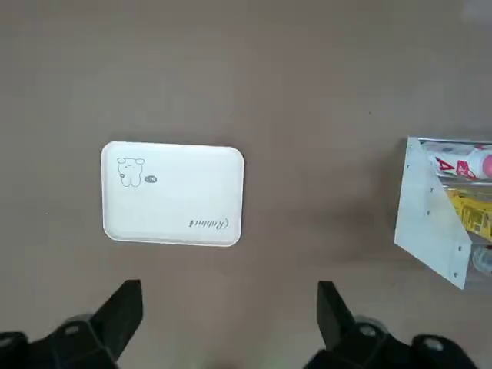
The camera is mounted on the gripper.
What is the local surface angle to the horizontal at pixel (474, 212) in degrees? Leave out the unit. 85
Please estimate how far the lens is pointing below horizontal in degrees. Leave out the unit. 82
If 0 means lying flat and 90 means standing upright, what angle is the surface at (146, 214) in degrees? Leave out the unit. 0
